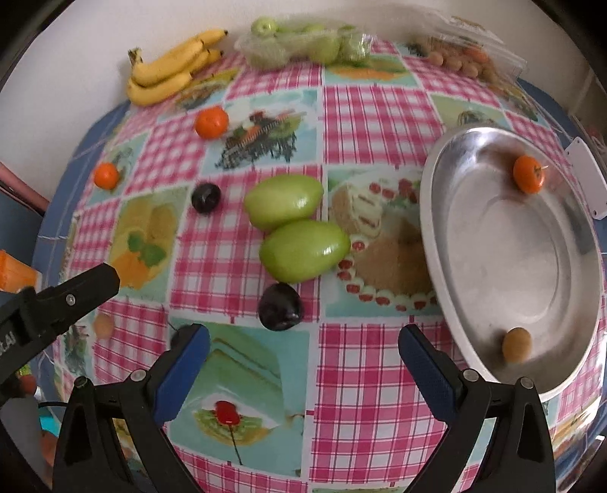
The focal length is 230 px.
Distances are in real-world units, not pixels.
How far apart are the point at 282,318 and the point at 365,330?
0.176 ft

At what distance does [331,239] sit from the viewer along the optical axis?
0.437ft

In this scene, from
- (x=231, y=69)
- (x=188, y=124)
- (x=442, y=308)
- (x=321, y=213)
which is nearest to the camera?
(x=442, y=308)

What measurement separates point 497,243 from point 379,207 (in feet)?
0.347

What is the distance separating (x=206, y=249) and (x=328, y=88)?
0.217 metres

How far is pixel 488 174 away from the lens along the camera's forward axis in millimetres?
153

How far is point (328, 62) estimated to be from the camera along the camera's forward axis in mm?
223

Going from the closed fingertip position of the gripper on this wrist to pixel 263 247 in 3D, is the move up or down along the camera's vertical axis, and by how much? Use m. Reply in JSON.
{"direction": "up", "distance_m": 0.044}

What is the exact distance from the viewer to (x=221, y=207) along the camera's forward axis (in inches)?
7.35

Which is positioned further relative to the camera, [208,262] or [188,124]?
[188,124]

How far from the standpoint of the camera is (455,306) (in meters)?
0.129

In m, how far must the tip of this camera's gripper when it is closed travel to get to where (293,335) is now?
0.024

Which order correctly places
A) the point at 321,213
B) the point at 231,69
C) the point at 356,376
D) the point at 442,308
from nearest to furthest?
the point at 442,308, the point at 356,376, the point at 321,213, the point at 231,69

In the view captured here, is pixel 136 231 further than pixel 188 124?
No

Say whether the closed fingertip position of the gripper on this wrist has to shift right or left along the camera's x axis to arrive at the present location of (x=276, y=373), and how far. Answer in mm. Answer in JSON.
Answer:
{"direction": "left", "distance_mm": 18}

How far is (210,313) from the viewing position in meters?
0.161

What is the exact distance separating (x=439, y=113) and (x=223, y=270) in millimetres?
265

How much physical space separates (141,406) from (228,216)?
15.8cm

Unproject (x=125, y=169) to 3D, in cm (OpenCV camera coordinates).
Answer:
(-25.2, -12.9, 24.1)

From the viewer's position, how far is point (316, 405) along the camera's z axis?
131 mm

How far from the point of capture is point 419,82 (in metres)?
0.196

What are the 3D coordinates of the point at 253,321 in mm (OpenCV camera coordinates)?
(-33, 42, 155)

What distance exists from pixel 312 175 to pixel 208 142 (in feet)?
0.431

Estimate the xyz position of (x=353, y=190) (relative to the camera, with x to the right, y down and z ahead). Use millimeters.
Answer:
(39, -54, 171)

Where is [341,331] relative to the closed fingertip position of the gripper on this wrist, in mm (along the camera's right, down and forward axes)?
(24, 9, 15)

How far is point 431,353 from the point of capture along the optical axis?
3.06 inches
